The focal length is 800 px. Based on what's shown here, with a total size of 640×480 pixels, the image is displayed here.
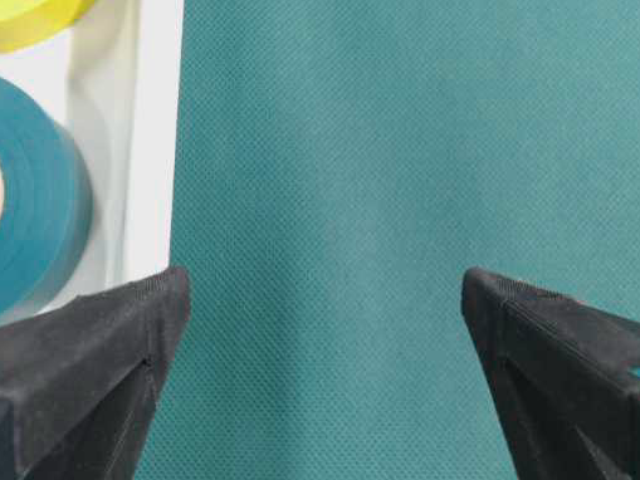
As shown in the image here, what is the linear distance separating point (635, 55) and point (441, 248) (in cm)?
8.0

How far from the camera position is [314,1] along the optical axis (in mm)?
237

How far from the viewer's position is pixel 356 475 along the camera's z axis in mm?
213

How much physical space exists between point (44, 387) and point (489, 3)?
184 mm

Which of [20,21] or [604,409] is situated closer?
[604,409]

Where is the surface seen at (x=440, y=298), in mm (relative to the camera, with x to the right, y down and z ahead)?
(33, 16, 221)

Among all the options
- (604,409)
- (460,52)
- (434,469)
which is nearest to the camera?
(604,409)

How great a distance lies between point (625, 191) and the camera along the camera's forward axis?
0.742 feet

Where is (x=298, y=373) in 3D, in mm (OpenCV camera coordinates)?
(-6, 36, 217)

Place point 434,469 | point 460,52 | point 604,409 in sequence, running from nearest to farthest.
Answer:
1. point 604,409
2. point 434,469
3. point 460,52

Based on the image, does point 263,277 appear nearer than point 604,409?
No

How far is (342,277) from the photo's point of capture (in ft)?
0.729

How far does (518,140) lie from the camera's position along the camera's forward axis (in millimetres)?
229

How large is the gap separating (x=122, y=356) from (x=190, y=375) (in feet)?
0.300

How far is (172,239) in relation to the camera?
0.224m

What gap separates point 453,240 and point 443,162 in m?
0.023

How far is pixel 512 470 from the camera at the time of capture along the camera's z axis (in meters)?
0.213

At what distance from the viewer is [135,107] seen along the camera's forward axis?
0.189 meters

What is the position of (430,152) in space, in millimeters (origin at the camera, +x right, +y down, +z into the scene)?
(31, -25, 229)

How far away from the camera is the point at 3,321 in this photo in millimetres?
209

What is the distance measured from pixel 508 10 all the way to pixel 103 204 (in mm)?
130

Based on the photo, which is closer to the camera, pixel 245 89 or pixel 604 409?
pixel 604 409

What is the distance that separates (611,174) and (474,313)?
0.092 metres
